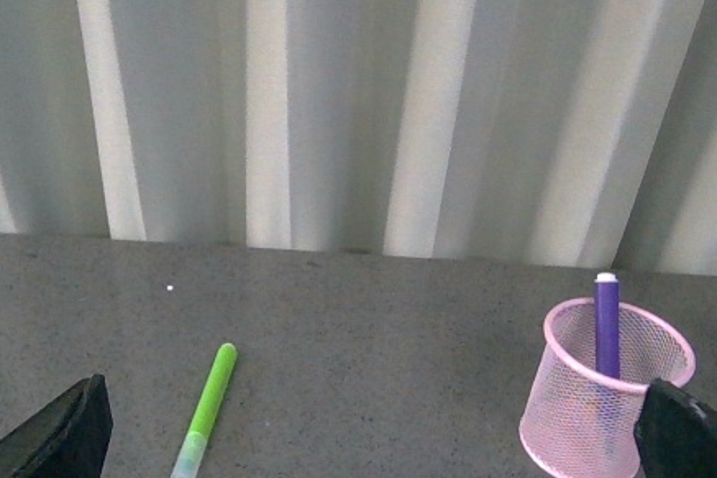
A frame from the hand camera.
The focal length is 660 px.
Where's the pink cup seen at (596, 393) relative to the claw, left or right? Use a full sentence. Horizontally, the pink cup seen at (596, 393) is offset from the gripper to the right.
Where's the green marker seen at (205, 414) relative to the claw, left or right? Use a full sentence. Horizontally, the green marker seen at (205, 414) is offset from the gripper to the left.
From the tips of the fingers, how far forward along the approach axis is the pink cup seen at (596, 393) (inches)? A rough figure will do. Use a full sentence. Looking down the gripper's axis, the fingertips are behind the pink cup seen at (596, 393) by 9 inches.
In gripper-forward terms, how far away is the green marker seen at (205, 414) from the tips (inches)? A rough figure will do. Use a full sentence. Only counting the approach direction, the green marker seen at (205, 414) is forward of the fingertip plane by 11 inches.
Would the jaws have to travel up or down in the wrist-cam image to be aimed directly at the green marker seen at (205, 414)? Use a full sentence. Aiming the end effector at the green marker seen at (205, 414) requires, in the camera image, a move down.
